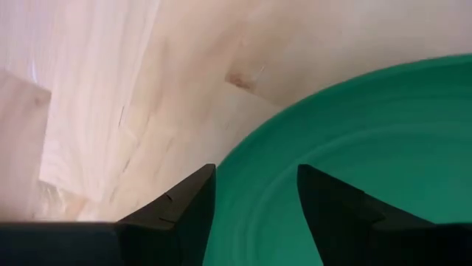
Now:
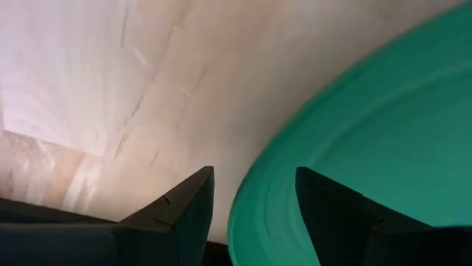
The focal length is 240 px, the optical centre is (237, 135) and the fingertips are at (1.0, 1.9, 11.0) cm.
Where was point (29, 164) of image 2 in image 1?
[47, 207]
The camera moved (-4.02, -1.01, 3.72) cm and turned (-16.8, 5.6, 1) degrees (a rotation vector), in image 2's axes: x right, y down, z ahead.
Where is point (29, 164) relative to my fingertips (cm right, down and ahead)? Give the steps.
In image 1: (47, 207)
Lens distortion: small
Corrected for the turn = (47, 207) rotated by (16.8, -5.6, -1) degrees = (17, 141)
Disparity in y = 141 - 164 = -23 px
Pixels from centre = 141 - 135 = 6 px
Depth = (focal length × move down - pixels from centre × move ahead) / disparity = (240 × (-1.01) - 6 × 3.72) / (-23) = (-242.4 - 22.32) / (-23) = -264.72 / (-23) = 11.5 cm
Right of the camera ≈ -10.2 cm
Down from the camera ≈ 1.4 cm
Offset = (right, down, depth) - fingertips = (-10.2, 1.4, 11.5) - (1.0, 1.9, 11.0) = (-11.2, -0.5, 0.5) cm
Is that point where the fingertips would close? no
